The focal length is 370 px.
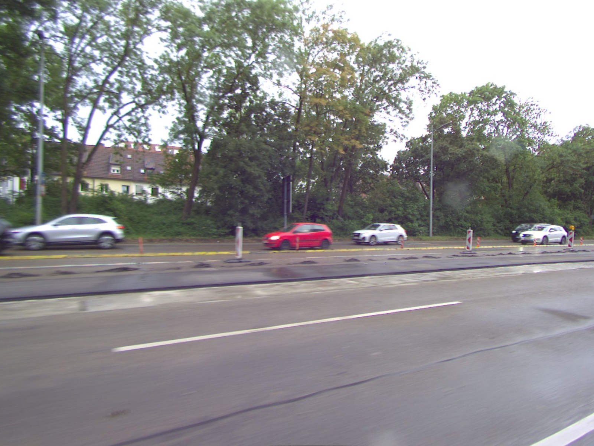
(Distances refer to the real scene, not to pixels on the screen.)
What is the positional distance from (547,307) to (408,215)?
26337 millimetres

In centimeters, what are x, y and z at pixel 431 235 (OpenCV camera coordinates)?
(1205, 107, 3204)

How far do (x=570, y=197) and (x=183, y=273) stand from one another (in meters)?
57.2

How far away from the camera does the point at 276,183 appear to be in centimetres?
2919

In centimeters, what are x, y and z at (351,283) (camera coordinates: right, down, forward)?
(137, 146, 916)

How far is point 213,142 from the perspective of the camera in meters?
26.2

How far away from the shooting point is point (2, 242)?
45.3 ft

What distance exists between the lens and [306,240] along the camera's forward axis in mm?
19802

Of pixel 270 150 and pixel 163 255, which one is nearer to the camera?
pixel 163 255

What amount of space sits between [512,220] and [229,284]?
41.0 meters

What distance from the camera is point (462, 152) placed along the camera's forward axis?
3278cm

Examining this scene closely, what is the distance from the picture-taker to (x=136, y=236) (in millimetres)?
18640

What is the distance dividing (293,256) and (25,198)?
1802cm

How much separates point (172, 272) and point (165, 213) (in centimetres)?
1638

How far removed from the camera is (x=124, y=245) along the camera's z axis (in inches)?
723

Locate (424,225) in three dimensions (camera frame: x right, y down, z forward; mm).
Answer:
(11770, 217, 33061)

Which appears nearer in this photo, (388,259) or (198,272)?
(198,272)

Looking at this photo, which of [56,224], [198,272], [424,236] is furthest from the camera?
[424,236]

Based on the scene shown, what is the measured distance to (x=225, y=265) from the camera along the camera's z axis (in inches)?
454

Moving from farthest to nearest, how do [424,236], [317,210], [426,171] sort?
[426,171], [424,236], [317,210]

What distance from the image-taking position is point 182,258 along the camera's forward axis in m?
13.7

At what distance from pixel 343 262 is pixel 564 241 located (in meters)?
20.7
